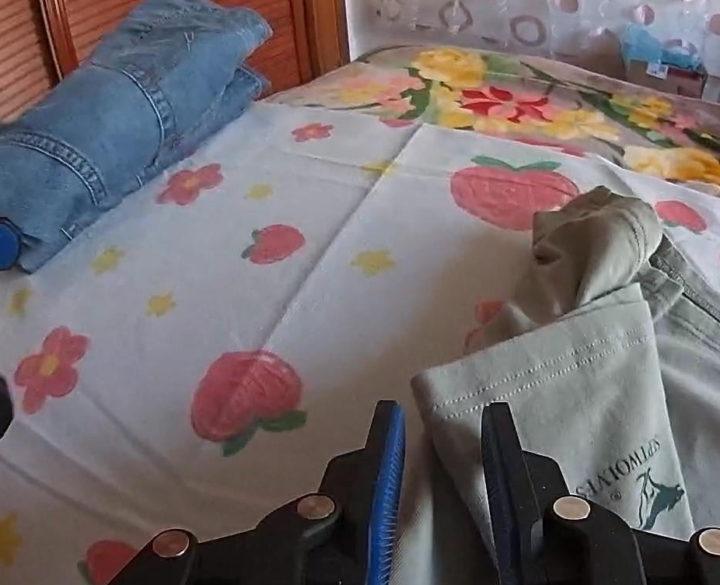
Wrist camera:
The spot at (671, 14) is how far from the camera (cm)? about 134.2 cm
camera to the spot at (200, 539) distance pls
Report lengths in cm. about 17.0 cm
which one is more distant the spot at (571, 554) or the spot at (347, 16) the spot at (347, 16)
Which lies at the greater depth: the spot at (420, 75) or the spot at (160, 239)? the spot at (420, 75)
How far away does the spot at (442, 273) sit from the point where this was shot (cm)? about 26.3 cm
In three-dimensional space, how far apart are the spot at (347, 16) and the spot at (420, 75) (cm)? about 129.4 cm
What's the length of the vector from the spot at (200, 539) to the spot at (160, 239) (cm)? about 22.1 cm
